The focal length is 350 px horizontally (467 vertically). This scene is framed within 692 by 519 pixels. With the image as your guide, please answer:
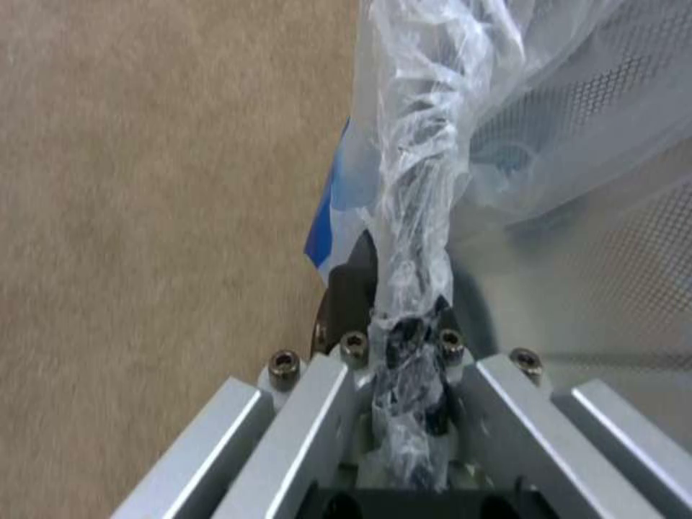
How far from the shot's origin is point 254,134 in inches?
19.20

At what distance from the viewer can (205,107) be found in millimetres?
472

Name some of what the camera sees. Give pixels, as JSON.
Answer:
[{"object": "bunched bag", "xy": [410, 288]}]

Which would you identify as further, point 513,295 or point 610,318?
point 513,295

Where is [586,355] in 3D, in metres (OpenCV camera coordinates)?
(0.152, 0.044, 0.220)

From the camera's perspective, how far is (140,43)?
463 millimetres

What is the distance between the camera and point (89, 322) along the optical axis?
0.354m

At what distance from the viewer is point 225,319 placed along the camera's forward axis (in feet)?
1.326

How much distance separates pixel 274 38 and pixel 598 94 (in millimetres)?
492

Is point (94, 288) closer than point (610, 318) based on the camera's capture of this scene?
No

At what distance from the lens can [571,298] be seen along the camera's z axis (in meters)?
0.223

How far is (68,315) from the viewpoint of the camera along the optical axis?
0.349 metres

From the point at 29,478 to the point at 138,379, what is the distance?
3.93 inches

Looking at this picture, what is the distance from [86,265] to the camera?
1.207 feet

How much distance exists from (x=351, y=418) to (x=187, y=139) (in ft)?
1.438

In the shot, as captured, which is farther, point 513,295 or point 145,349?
point 145,349

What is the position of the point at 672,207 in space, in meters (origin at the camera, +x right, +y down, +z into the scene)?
(0.164, -0.021, 0.175)

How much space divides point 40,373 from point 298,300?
0.263 m
